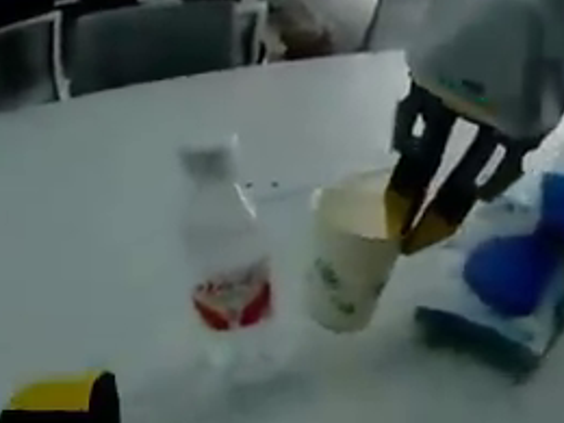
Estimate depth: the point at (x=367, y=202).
approximately 311 mm
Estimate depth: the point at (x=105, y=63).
approximately 1194 mm
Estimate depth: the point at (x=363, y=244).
approximately 284 mm
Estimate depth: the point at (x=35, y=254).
approximately 489 mm
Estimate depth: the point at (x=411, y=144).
approximately 270 mm
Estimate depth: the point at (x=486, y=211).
approximately 415 mm
